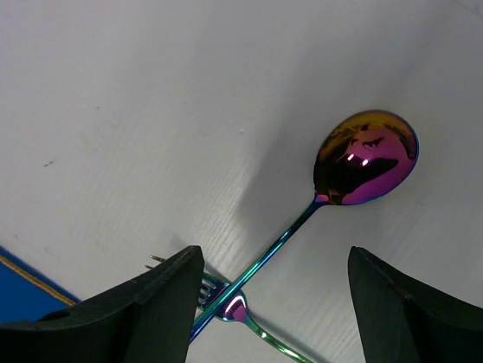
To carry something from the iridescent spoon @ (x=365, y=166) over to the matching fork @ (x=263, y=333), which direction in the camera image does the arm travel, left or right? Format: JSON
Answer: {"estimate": "left"}
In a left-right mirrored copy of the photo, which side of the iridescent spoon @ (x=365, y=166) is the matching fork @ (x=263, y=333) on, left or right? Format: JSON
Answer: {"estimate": "right"}
